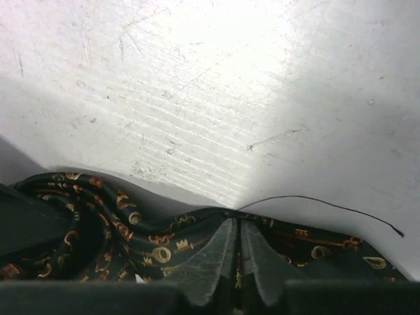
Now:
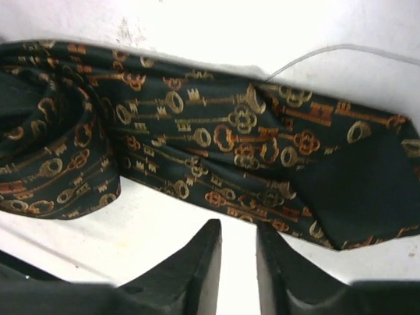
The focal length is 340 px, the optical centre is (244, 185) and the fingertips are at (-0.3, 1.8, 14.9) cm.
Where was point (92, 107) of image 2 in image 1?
[111, 234]
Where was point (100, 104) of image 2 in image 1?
[117, 229]
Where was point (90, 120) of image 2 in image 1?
[109, 247]
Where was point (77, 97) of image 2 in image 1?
[99, 222]
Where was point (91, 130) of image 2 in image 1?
[111, 255]
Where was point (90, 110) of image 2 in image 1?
[109, 238]
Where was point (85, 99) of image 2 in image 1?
[105, 226]
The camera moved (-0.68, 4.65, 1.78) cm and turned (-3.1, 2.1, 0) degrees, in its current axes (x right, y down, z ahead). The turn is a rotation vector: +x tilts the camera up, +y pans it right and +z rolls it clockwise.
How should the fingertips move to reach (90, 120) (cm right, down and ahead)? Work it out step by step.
In image 1: (109, 247)
Lens distortion: small
Corrected for the turn = (109, 247) rotated by (3.1, -2.1, 0) degrees = (96, 229)
Parallax in y = 229 − 120 = 109 px
Pixels from centre = 229 − 185 = 44 px
Depth = (focal length × move down − pixels from centre × move ahead) ÷ parallax = (340 × 4.65 − 44 × 1.78) ÷ 109 = (1581 − 78.32) ÷ 109 = 1502.68 ÷ 109 = 13.8 cm
Right of the camera = (x − centre x) × depth ÷ focal length = (90 − 244) × 13.8 ÷ 340 = -6.3 cm
Down from the camera = (y − centre y) × depth ÷ focal length = (120 − 185) × 13.8 ÷ 340 = -2.6 cm
From the fingertips = (right, down, depth) − fingertips = (-6.3, -2.6, 13.8) − (-0.3, 1.8, 14.9) = (-6.0, -4.4, -1.1) cm
Is that point where the fingertips would close? no
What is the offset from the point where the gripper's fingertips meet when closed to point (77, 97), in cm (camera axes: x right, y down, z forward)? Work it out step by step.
In image 1: (99, 222)
Lens distortion: small
Corrected for the turn = (99, 222) rotated by (3.1, -2.1, 0) degrees = (85, 204)
Parallax in y = 204 − 97 = 107 px
Pixels from centre = 204 − 185 = 19 px
Depth = (focal length × move down − pixels from centre × move ahead) ÷ parallax = (340 × 4.65 − 19 × 1.78) ÷ 107 = (1581 − 33.82) ÷ 107 = 1547.18 ÷ 107 = 14.5 cm
Right of the camera = (x − centre x) × depth ÷ focal length = (77 − 244) × 14.5 ÷ 340 = -7.1 cm
Down from the camera = (y − centre y) × depth ÷ focal length = (97 − 185) × 14.5 ÷ 340 = -3.8 cm
From the fingertips = (right, down, depth) − fingertips = (-7.1, -3.8, 14.5) − (-0.3, 1.8, 14.9) = (-6.8, -5.6, -0.4) cm
Is that point where the fingertips would close? no
